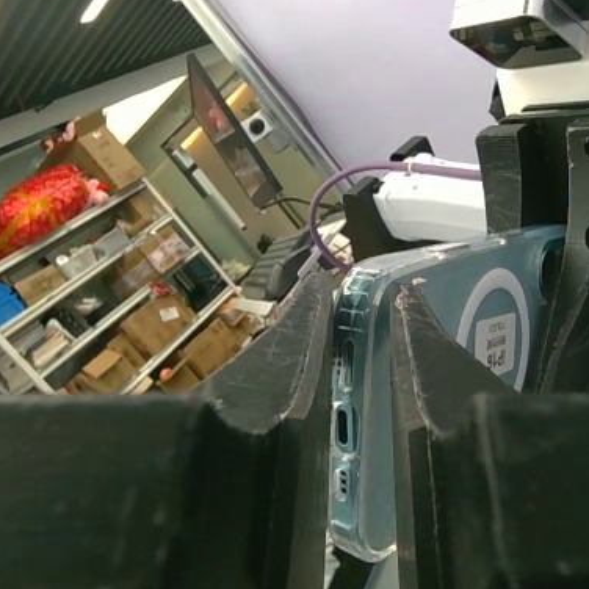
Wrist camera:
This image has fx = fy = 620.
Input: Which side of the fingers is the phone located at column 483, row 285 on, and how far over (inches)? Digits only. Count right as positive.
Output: +1.4
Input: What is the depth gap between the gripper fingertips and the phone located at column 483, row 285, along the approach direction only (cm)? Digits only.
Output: 2.5
